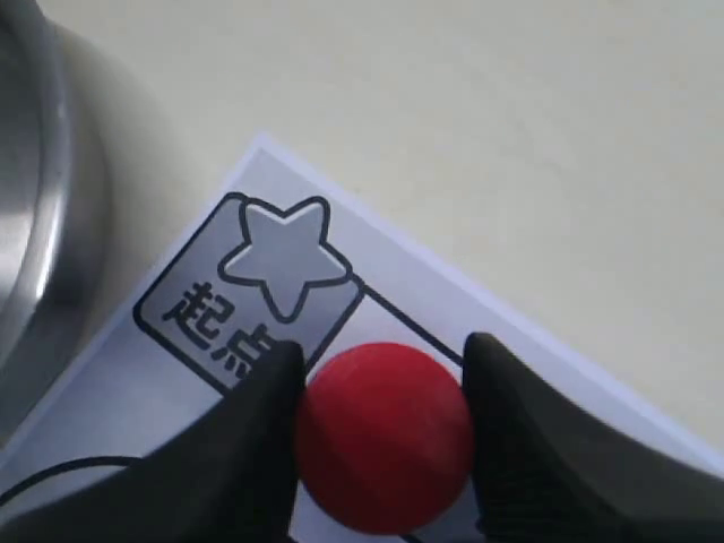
1. What's farther from the viewpoint: the spot at (716,33) or the spot at (351,355)?
The farther one is the spot at (716,33).
2. What's the distance to the spot at (295,437) from the camera position? (in inches)
I'd say 4 inches.
3. Between the spot at (295,437) and the spot at (631,358), how far is it? (in inches)
4 inches
4. Compute the depth of the spot at (631,358) in camera coordinates. (in inches)
6 inches, roughly.
5. Which of the spot at (189,27) or the spot at (527,466) is the shorter distance from the camera?
I'd say the spot at (527,466).
6. what depth is the spot at (445,296) at
(in inches)
6 inches.
